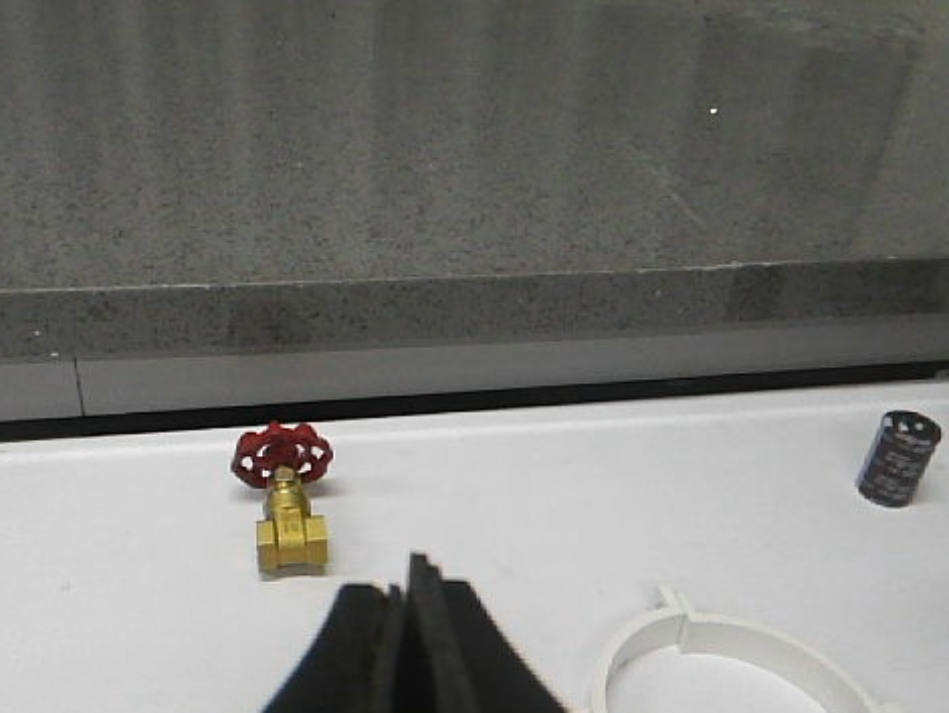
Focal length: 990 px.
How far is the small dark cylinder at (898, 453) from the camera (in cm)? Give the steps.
Physical size ≈ 5.3 cm
Endpoints: (876, 503), (918, 413)
Size in the image = sqrt((918 - 876)^2 + (503 - 413)^2) = 99 px
Distance = focal length * physical size / size in the image = 990 * 5.3 / 99 = 53.0 cm
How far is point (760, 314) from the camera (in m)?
0.57
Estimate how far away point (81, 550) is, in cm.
49.0
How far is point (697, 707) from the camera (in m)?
0.43
